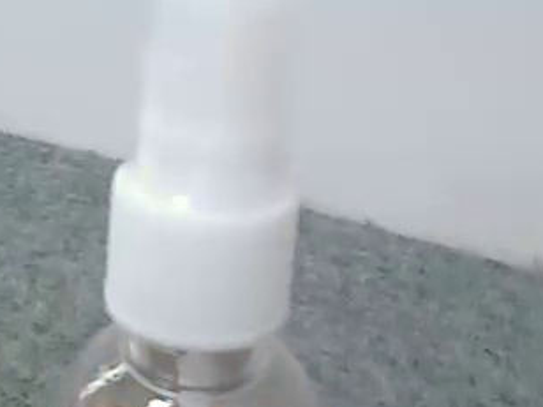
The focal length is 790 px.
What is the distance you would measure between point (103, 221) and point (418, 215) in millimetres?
145

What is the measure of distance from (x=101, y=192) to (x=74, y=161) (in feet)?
0.105

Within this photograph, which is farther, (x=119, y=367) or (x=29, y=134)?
(x=29, y=134)

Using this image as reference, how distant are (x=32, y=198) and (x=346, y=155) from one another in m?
0.146

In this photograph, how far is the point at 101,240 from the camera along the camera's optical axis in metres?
0.344

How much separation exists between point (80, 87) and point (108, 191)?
0.054m

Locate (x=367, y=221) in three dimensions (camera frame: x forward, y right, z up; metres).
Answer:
(0.382, 0.045, -0.009)

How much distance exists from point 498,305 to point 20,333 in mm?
198

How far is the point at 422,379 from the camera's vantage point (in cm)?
30.0

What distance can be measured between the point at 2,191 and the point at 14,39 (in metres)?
0.076

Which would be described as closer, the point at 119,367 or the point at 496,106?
the point at 119,367

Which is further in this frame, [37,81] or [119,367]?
[37,81]

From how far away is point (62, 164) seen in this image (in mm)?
390

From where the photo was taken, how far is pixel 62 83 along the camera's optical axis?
0.390 meters

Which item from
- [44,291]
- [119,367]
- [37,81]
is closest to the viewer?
[119,367]

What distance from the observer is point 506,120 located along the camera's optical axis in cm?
34.1

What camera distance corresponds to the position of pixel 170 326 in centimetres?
10.5

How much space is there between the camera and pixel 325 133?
36.7cm

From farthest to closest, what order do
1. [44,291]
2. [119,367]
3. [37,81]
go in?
[37,81], [44,291], [119,367]

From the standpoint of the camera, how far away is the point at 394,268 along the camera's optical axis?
355 mm

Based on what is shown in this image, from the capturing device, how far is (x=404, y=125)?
1.165ft

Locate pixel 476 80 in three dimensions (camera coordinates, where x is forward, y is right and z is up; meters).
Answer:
(0.336, 0.083, 0.049)

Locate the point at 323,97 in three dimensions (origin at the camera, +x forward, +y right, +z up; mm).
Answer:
(359, 23, 46)
